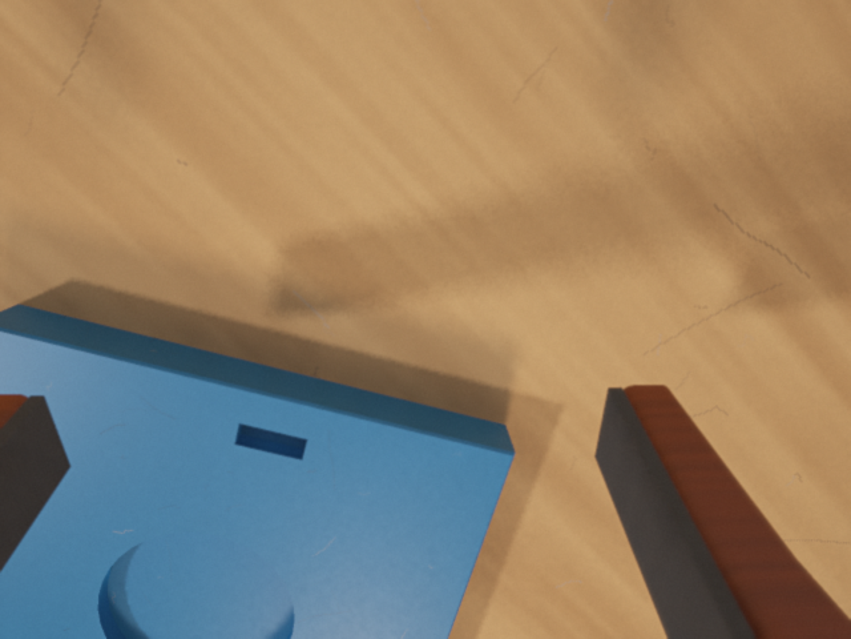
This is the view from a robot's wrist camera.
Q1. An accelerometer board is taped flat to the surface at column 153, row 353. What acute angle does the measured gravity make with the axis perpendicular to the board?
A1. 90 deg

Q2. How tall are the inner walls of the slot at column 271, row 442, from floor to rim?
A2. 4 mm

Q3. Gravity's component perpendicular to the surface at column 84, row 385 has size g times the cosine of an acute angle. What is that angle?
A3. 0 deg

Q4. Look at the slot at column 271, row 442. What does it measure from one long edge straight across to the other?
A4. 4 mm

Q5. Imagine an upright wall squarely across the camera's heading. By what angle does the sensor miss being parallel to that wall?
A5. 73 deg

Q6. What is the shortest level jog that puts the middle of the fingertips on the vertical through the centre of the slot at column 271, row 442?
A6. 20 mm

